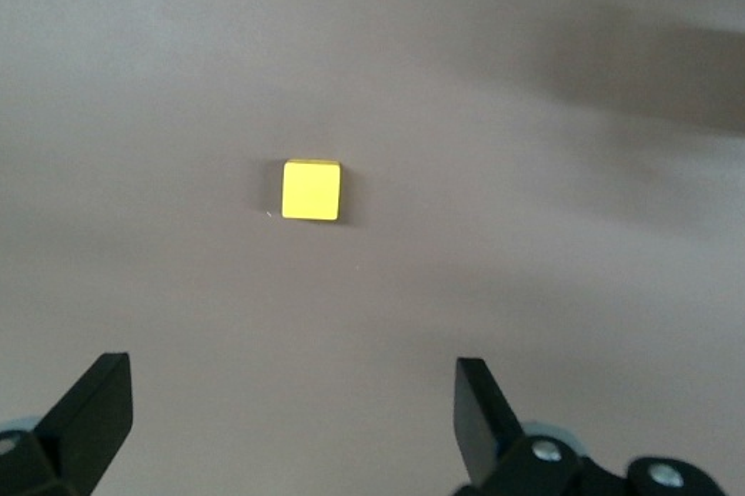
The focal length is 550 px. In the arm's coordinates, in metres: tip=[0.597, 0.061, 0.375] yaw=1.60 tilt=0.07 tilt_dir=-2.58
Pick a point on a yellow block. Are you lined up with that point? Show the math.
Yellow block: pixel (310, 178)
Going straight down, the gripper lands at: (332, 215)
Error right in the image ~ -0.019 m
Error up in the image ~ 0.034 m
Image right, in the arm's axes = (cos(yaw), sin(yaw)) = (cos(1.60), sin(1.60)) = (-0.029, 1.000)
Image up, in the arm's axes = (-sin(yaw), cos(yaw)) = (-1.000, -0.029)
Move = error right * image right + error up * image up = -0.019 * (-0.029, 1.000) + 0.034 * (-1.000, -0.029) = (-0.033, -0.020) m
Target = tip + move = (0.597, 0.061) + (-0.033, -0.020) = (0.564, 0.041) m
Distance to move = sqrt((-0.033)**2 + (-0.020)**2) = 0.039 m
Lined up (within 0.02 m)? 0.039 >= 0.02, so no
